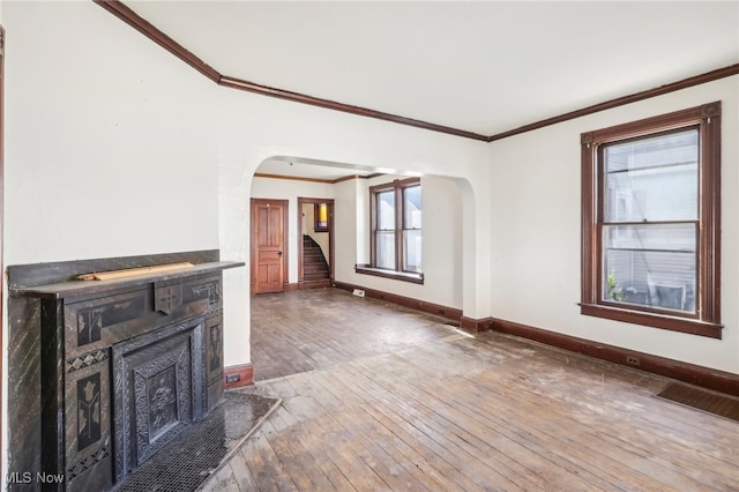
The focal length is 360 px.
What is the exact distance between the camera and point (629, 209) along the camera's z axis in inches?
145

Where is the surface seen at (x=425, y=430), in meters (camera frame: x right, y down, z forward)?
(0.39, 1.29, 2.51)

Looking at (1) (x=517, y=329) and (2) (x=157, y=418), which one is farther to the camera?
(1) (x=517, y=329)

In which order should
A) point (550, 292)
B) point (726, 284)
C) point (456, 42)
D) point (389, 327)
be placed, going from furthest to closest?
point (389, 327) > point (550, 292) > point (726, 284) > point (456, 42)

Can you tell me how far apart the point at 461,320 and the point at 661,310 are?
2309mm

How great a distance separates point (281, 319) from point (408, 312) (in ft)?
6.92

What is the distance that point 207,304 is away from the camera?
8.77 ft

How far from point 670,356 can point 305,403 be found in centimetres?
338

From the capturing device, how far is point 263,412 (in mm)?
2705

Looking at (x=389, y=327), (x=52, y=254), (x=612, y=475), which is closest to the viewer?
(x=52, y=254)

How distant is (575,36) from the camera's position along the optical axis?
247 cm

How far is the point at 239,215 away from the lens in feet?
10.3

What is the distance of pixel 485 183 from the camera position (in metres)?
5.04

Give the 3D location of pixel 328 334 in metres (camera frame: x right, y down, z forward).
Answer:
(-0.56, 1.20, 4.87)

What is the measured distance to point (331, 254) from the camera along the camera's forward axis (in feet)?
29.5

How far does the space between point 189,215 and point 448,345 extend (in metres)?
3.19

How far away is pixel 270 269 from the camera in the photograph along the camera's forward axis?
831 cm

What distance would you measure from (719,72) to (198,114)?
14.0 ft

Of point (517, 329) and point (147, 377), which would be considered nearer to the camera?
point (147, 377)

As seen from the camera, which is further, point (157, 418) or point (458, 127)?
point (458, 127)

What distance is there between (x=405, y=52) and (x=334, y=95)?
38.6 inches

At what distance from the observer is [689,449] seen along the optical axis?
226 cm

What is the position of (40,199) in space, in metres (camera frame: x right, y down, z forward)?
(-1.52, -0.22, 1.66)
